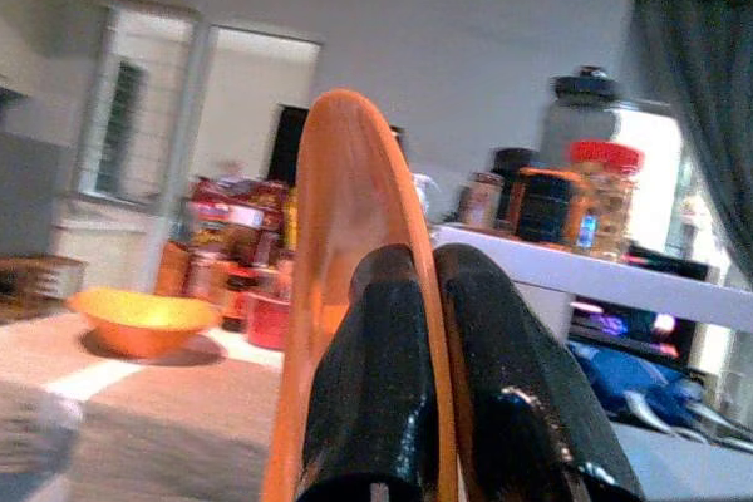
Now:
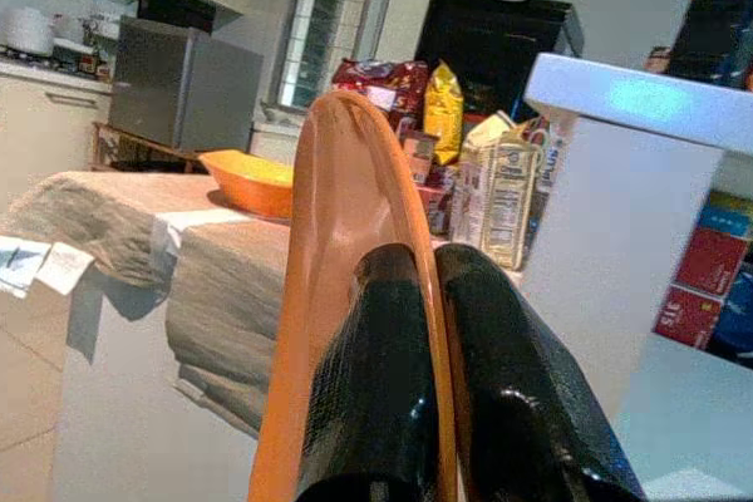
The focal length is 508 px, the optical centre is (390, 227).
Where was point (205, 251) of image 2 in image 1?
[116, 420]
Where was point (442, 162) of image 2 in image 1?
hidden
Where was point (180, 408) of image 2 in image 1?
out of view
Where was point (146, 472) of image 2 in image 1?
out of view
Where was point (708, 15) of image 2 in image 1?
[538, 193]
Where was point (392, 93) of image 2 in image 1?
[258, 212]
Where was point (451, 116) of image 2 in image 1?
hidden
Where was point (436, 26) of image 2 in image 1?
[284, 145]
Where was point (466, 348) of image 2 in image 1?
on the gripper
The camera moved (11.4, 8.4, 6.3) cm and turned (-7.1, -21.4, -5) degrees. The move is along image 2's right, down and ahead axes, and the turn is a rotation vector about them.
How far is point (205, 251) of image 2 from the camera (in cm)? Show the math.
In image 1: (116, 420)
Lens distortion: small
Corrected for the turn = (116, 420) rotated by (7.1, 21.4, 5) degrees = (323, 320)
Parallax in x = 323 - 205 = 118 px
Pixels from centre = 323 - 390 = -67 px
Depth = (focal length * move right - pixels from centre * move ahead) / parallax = (508 * 11.4 - (-67) * 6.3) / 118 = (5791.2 - (-422.1)) / 118 = 6213.3 / 118 = 52.7 cm
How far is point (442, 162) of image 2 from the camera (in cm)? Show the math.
In image 1: hidden, so can't triangulate
Estimated depth ≈ 85.2 cm
